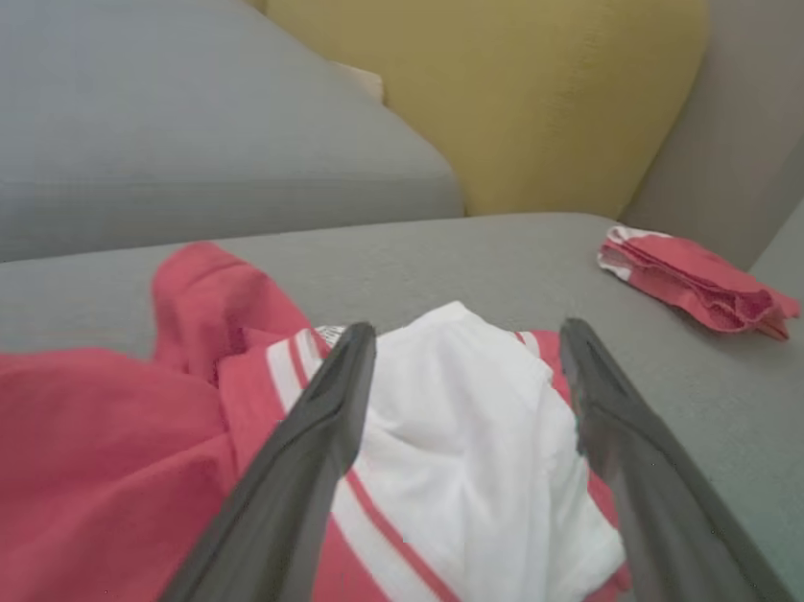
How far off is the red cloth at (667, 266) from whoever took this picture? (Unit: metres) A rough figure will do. 0.41 metres.
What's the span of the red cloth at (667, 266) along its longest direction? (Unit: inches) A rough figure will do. 8 inches.
